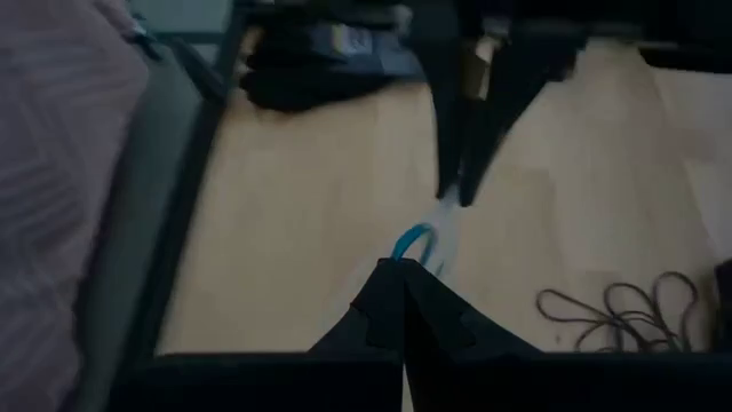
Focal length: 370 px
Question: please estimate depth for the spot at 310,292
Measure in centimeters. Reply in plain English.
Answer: From where the picture was taken, the spot at 310,292 is about 31.9 cm away.

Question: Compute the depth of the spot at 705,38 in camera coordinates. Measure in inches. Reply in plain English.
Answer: Looking through the camera, the spot at 705,38 is about 4.6 in away.

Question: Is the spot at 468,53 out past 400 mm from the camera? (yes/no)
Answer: no

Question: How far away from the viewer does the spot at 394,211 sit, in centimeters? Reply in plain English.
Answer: From the lens, the spot at 394,211 is about 34.8 cm away.

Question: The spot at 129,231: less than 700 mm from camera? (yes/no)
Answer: no

